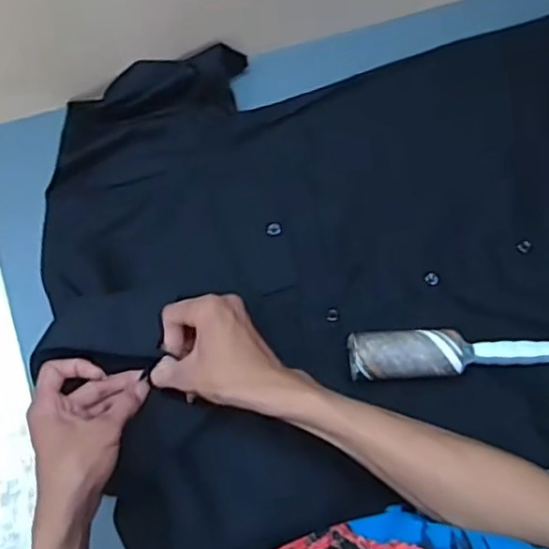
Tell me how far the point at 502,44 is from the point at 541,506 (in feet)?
1.677

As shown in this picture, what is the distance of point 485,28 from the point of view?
2.314ft

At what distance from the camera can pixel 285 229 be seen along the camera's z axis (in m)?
0.666

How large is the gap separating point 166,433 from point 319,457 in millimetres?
146

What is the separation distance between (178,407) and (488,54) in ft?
1.671

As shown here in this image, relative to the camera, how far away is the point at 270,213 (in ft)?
2.198

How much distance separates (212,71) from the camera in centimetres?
64.8

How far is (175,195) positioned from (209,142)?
66 millimetres

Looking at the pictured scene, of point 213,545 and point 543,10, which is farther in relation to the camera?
point 543,10

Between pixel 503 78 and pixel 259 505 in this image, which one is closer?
pixel 259 505

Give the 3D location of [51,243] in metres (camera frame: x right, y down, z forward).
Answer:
(-0.220, -0.031, 0.649)

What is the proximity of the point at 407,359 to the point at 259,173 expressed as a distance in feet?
0.816

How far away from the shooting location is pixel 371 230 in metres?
0.668

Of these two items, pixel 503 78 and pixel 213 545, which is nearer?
pixel 213 545

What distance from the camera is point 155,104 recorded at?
2.190ft

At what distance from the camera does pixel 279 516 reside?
0.584m

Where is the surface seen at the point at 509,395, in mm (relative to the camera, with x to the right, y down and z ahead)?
(234, 120, 615)

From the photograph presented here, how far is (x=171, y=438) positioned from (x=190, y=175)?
26.8 centimetres

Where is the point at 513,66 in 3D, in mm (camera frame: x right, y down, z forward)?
(273, -238, 711)

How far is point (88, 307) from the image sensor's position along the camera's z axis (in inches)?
24.51

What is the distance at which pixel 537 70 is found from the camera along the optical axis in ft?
2.330
